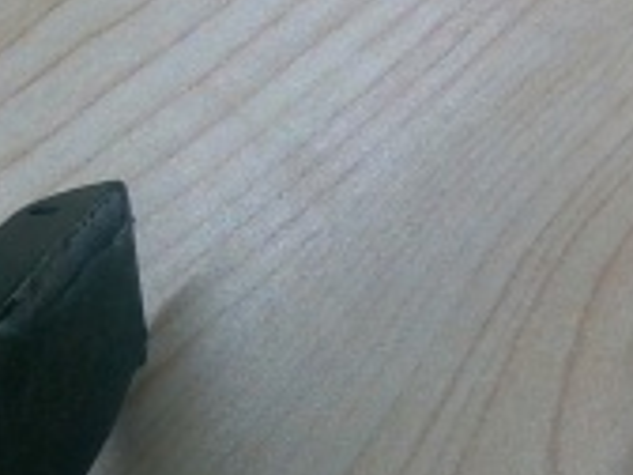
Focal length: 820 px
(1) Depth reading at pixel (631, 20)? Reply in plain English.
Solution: It's about 121 mm away.
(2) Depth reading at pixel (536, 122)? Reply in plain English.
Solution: It's about 114 mm away.
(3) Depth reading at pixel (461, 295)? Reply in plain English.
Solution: It's about 104 mm away.
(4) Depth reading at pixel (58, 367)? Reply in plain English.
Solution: It's about 77 mm away.
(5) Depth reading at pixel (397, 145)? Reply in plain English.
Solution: It's about 114 mm away.
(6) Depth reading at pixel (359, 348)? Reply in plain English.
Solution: It's about 102 mm away.
